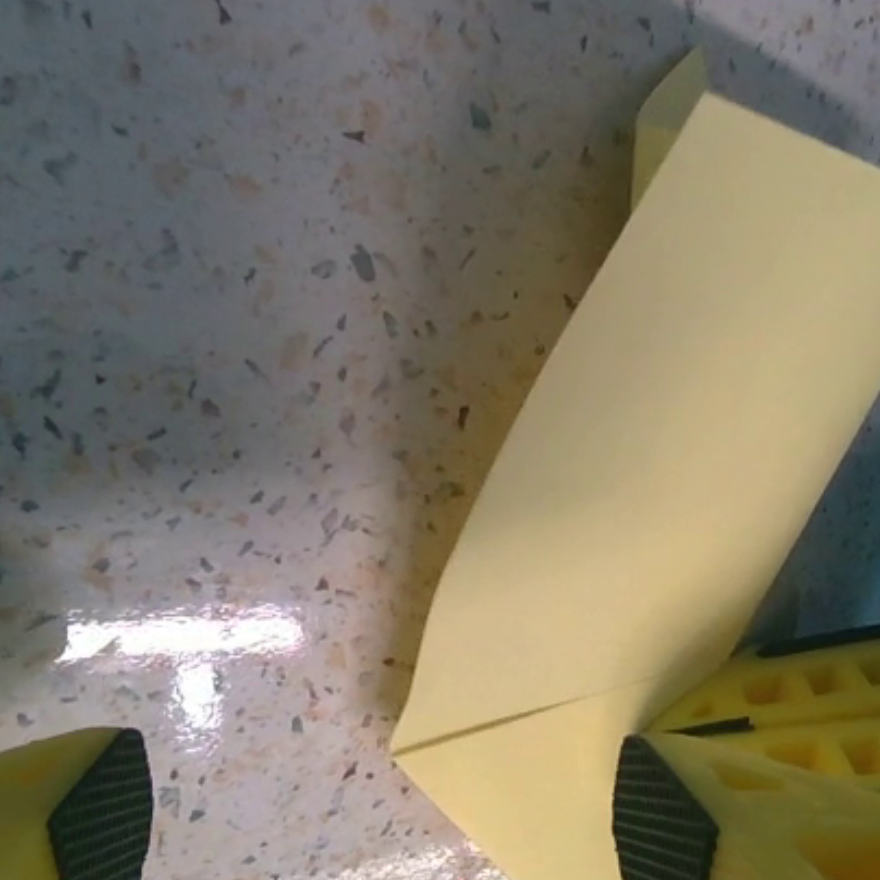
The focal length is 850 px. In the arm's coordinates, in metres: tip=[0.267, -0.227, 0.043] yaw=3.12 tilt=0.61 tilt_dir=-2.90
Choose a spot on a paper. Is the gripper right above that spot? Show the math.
Paper: pixel (610, 458)
Going straight down, the gripper lands at: (249, 640)
Error right in the image ~ 0.059 m
Error up in the image ~ 0.018 m
Image right, in the arm's axes = (cos(yaw), sin(yaw)) = (cos(3.12), sin(3.12)) = (-1.000, 0.022)
Image up, in the arm's axes = (-sin(yaw), cos(yaw)) = (-0.022, -1.000)
Move = error right * image right + error up * image up = 0.059 * (-1.000, 0.022) + 0.018 * (-0.022, -1.000) = (-0.059, -0.017) m
Target = tip + move = (0.267, -0.227) + (-0.059, -0.017) = (0.208, -0.244) m
Distance to move = sqrt((-0.059)**2 + (-0.017)**2) = 0.061 m
Lined up (within 0.02 m)? 0.061 >= 0.02, so no
